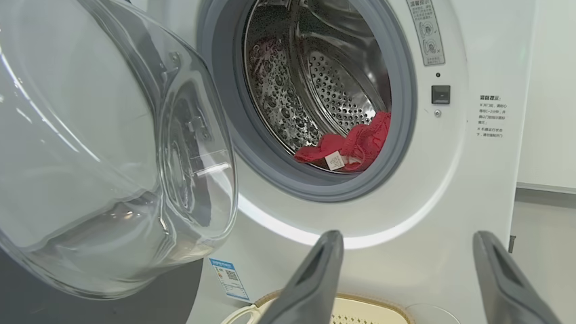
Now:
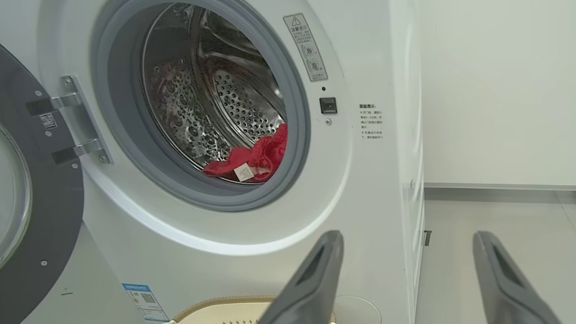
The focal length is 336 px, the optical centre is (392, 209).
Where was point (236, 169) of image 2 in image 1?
[327, 156]
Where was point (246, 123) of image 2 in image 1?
[335, 107]
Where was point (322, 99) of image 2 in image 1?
[434, 87]
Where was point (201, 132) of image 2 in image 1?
[292, 114]
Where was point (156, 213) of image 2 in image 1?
[247, 195]
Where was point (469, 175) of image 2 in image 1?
[564, 179]
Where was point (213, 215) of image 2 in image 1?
[300, 202]
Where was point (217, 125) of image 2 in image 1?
[308, 107]
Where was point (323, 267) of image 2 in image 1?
on the gripper
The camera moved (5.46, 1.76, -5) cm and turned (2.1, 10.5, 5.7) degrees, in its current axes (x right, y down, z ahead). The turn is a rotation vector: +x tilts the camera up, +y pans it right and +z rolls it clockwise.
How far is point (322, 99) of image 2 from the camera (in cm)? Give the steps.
Match in image 1: (434, 87)
Lens distortion: small
Corrected for the turn = (434, 87) rotated by (-2.1, -10.5, -5.7) degrees = (361, 101)
Shift in x = 361 - 322 = 39 px
Pixels from centre = 361 - 392 = -31 px
Depth = (focal length * move right - pixels from centre * move ahead) / shift = (336 * 5.46 - (-31) * (-5)) / 39 = (1834.56 - 155) / 39 = 1679.56 / 39 = 43.1 cm
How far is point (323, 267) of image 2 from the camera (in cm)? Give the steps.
Match in image 1: it moves with the camera, so can't triangulate
Depth ~ 8.6 cm
